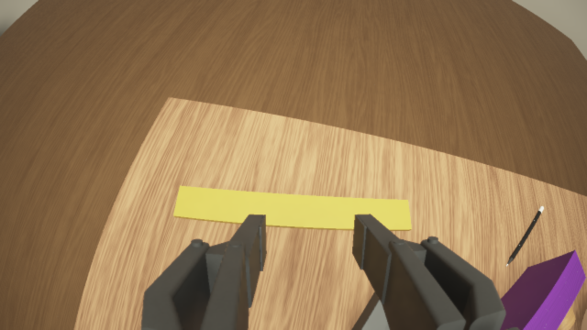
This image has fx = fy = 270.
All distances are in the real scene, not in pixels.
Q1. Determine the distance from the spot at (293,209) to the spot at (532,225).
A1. 13.6 inches

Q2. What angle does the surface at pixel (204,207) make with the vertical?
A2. 90°

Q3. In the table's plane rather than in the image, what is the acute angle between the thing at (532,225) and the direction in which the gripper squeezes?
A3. 32°

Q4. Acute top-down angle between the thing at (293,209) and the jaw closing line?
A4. 2°

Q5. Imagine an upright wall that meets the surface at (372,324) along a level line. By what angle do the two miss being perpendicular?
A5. 1°

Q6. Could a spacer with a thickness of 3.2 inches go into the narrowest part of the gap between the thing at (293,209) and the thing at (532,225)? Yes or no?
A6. yes

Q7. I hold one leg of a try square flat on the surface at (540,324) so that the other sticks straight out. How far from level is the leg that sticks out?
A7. 90°

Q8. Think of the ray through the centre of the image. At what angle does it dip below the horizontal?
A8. 61°

